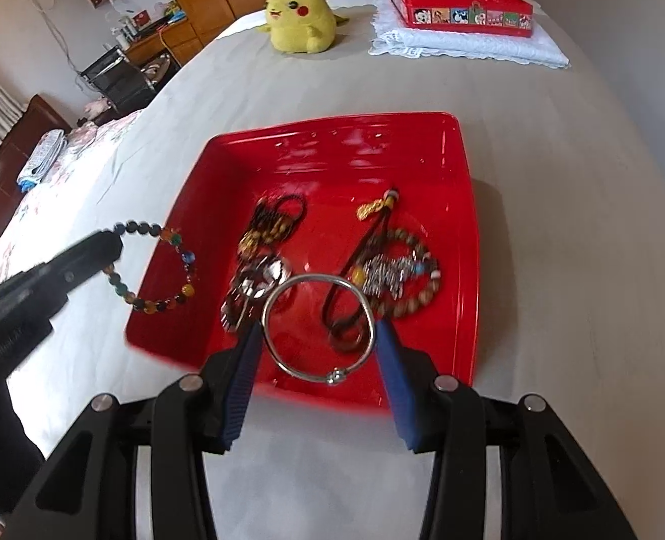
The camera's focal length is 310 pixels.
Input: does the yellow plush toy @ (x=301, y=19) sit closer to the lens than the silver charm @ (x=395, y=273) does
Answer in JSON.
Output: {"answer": false}
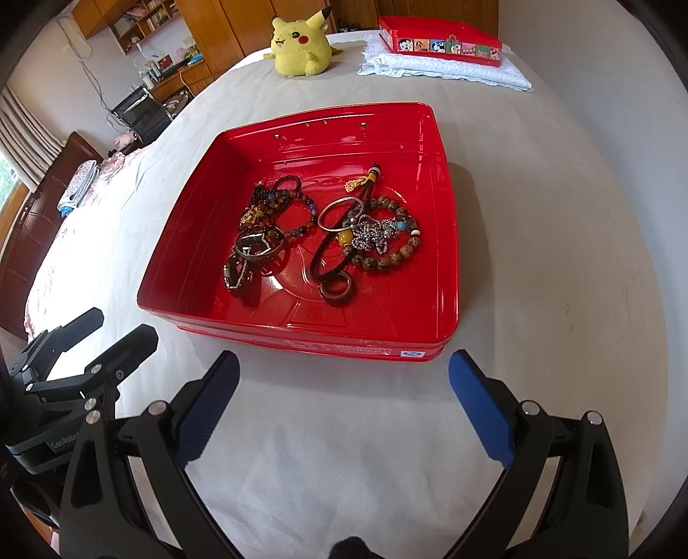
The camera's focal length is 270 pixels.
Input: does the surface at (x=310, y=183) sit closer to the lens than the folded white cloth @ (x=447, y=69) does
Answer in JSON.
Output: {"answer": true}
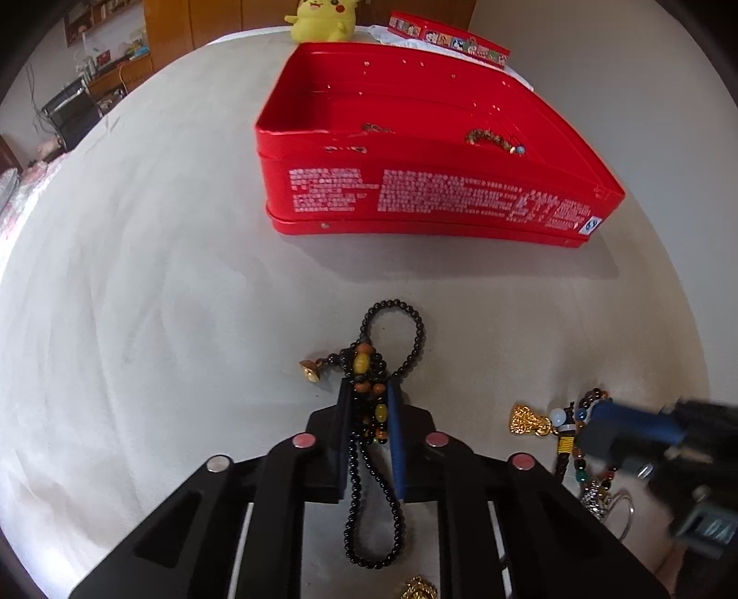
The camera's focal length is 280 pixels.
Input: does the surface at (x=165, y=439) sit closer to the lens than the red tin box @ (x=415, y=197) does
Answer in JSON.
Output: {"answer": true}
